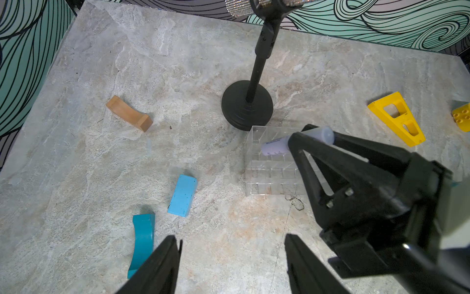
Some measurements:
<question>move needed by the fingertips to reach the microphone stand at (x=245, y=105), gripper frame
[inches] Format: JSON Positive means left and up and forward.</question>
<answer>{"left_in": -1.1, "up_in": 0.4, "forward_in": 10.9}</answer>
